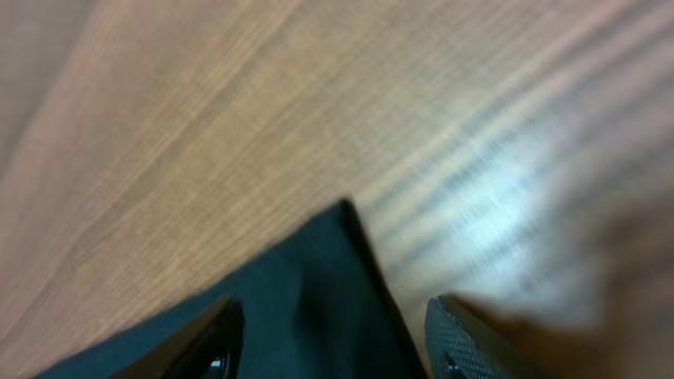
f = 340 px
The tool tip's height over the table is 21 mm.
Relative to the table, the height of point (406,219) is 0 mm.
